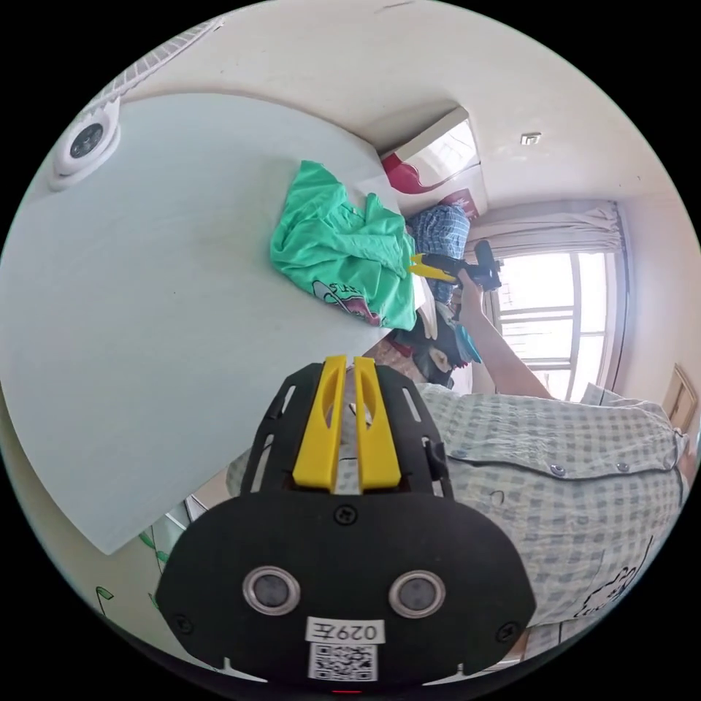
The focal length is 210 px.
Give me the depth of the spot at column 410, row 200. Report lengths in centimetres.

~82.6 centimetres

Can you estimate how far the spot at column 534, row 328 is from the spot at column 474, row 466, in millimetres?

~2625 millimetres

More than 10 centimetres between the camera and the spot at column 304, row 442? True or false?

false

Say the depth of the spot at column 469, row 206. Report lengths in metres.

~1.152 metres

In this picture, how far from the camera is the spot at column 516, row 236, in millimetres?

~1472 millimetres

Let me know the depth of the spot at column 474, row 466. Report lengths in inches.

~7.2 inches

